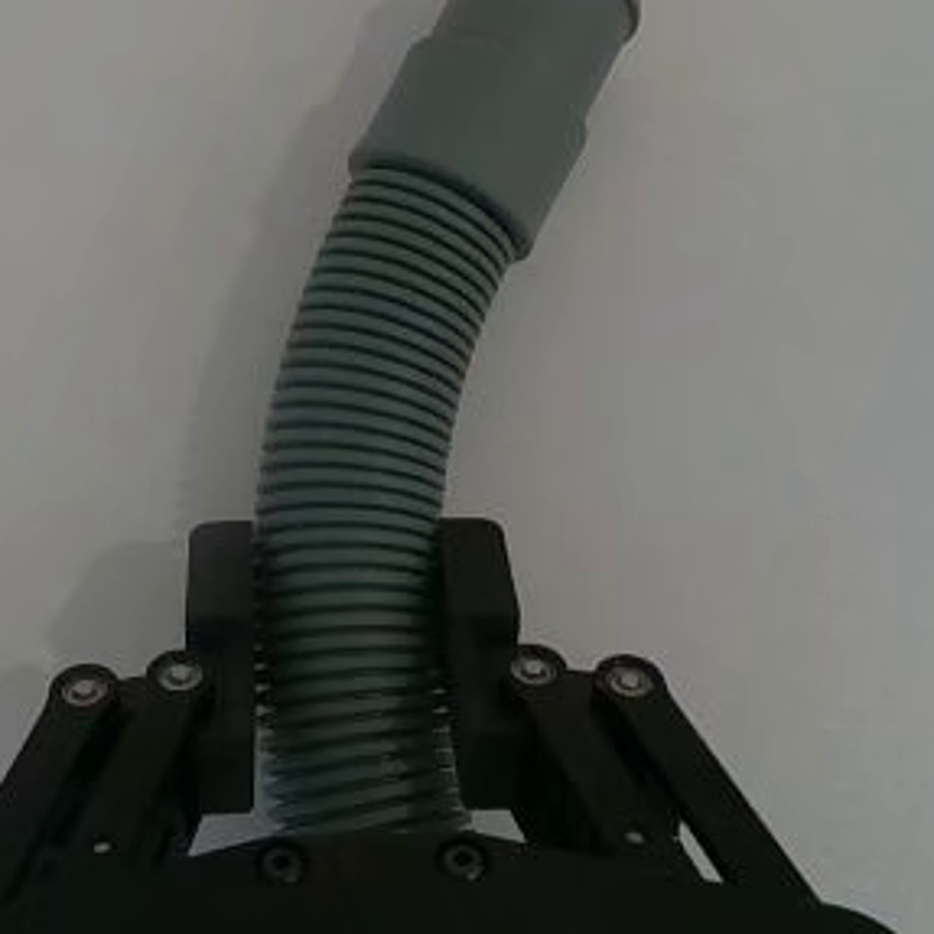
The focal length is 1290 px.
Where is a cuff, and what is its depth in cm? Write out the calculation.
Position in the image: (515, 56)
Endpoints: (430, 32), (588, 116)
Apparent size = √((588 - 430)² + (116 - 32)²) = 179 px
Real size ≈ 2.3 cm
Distance from the camera = focal length · real size / apparent size = 1290 · 2.3 / 179 = 16.6 cm
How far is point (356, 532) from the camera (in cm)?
15.2
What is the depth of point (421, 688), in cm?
15.0
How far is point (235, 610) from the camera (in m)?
0.149
